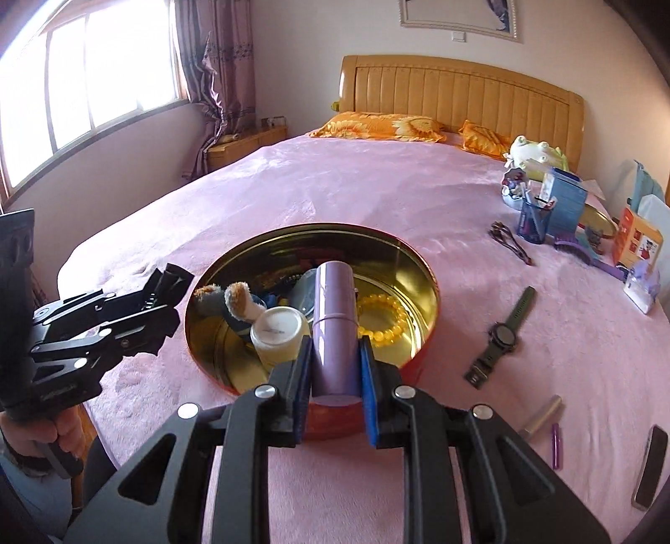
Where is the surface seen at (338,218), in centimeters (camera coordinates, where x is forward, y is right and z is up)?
(53.2, 0.1, 12.8)

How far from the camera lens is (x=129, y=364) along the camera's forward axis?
0.24m

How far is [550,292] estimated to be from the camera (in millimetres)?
346

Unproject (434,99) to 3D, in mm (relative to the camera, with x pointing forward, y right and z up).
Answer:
(1318, 645, 1195)

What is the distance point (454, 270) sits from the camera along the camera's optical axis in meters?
0.39

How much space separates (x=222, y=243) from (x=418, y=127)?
4.031 ft

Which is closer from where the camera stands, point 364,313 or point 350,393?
point 350,393

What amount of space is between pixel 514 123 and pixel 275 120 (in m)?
2.07

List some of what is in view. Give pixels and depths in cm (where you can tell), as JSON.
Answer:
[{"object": "clip", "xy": [168, 283], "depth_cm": 13.5}, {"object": "yellow bead bracelet", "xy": [385, 318]}, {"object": "green watch", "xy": [505, 335], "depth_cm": 29.0}, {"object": "small plush toy", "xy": [235, 297], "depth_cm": 22.8}, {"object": "white jar", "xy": [281, 331], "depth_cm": 23.8}, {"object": "tin", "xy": [431, 293]}]

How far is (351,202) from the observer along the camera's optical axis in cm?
59.4

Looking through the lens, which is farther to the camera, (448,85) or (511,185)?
(448,85)

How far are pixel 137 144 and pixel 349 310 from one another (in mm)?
2134

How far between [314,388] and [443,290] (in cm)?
30.5

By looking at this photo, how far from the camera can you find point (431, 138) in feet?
3.79

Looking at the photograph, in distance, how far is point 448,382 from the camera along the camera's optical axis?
0.814 feet

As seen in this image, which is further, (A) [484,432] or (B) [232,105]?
(B) [232,105]

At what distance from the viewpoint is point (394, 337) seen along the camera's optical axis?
0.29 meters

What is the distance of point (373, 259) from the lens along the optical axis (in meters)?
0.36
